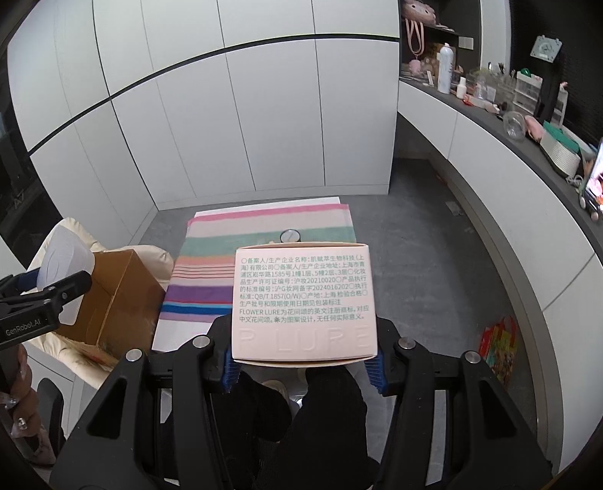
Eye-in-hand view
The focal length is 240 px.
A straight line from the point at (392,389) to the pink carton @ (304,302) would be 4.3 cm long.
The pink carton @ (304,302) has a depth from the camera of 7.9 cm.
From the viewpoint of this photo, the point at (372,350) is 7.2 cm away.
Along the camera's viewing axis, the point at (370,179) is 146.1 cm out.
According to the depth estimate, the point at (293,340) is 7.5 cm from the camera.
